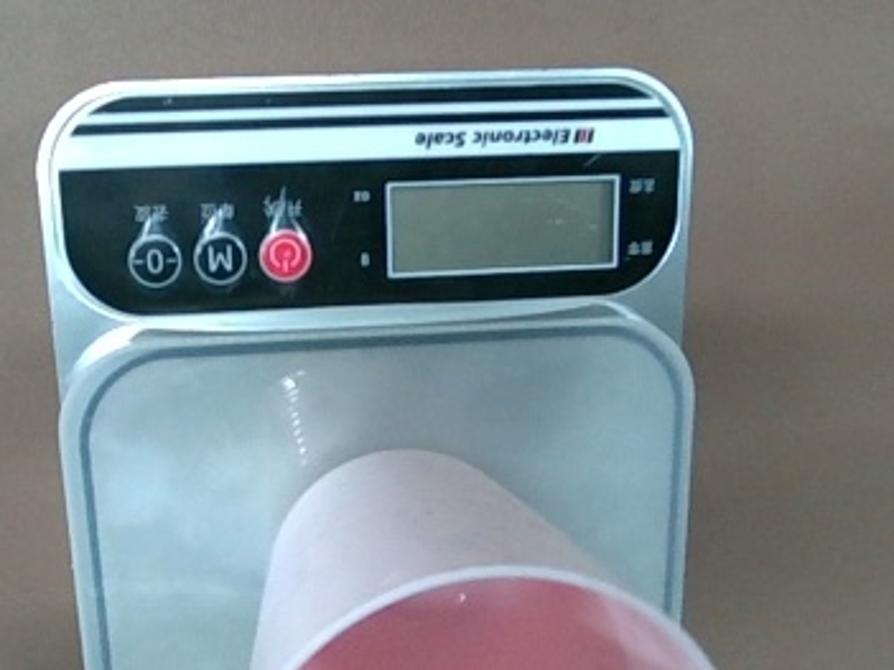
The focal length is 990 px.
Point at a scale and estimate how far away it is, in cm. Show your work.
Pixel: (309, 276)
Endpoints: (63, 439), (692, 386)
Span in the image = sqrt((692 - 63)**2 + (439 - 386)**2) = 631 px
Physical span ~ 14.5 cm
Depth = focal length * physical span / span in the image = 990 * 14.5 / 631 = 22.7 cm
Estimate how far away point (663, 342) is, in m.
0.229
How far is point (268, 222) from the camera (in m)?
0.224
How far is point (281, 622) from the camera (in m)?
0.160
